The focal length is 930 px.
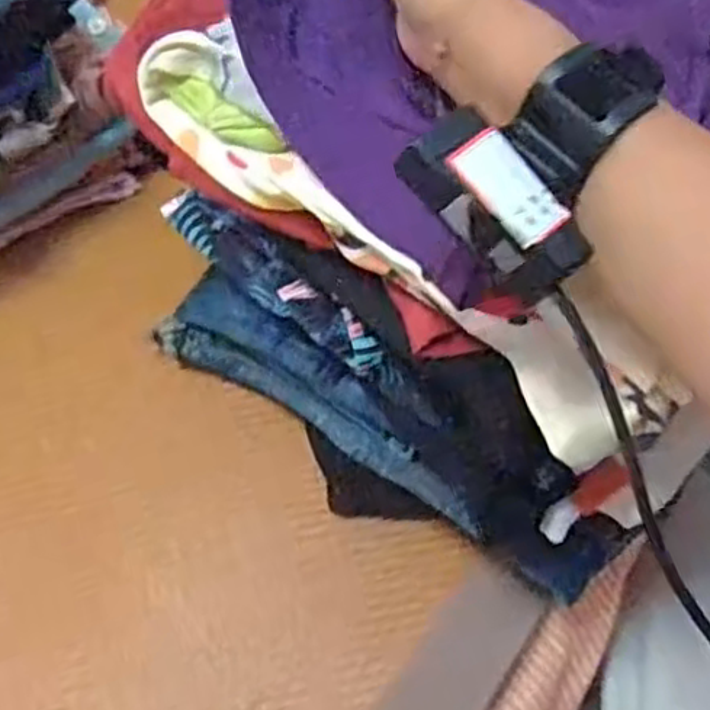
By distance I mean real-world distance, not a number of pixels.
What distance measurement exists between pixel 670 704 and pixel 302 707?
0.705ft

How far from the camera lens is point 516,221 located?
307 millimetres

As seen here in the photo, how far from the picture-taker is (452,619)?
532mm

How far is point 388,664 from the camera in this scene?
21.06 inches

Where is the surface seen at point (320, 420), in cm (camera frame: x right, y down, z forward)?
(-1.8, 3.5, 55.6)

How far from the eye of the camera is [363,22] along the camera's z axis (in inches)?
15.60

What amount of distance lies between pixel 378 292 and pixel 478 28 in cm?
15.1

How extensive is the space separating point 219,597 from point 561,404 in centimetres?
25.7

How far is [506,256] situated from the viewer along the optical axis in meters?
0.312

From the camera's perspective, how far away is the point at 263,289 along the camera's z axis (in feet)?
1.720

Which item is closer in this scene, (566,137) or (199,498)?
(566,137)

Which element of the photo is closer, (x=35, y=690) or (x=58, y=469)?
(x=35, y=690)

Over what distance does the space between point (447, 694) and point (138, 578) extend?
18.4cm

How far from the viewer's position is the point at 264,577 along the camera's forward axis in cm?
56.0

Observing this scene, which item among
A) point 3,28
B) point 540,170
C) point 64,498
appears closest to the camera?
point 540,170

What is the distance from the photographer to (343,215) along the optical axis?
416 mm

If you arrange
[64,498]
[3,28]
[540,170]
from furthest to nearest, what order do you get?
[64,498] → [3,28] → [540,170]

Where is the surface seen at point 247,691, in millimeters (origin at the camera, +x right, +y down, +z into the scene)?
(-55, 175, 538)

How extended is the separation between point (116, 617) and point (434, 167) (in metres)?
0.357

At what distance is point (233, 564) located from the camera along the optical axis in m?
0.563

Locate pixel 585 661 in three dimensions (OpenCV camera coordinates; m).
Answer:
(0.139, 0.179, 0.578)

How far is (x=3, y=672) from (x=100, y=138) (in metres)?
0.325

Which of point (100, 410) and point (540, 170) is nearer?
point (540, 170)
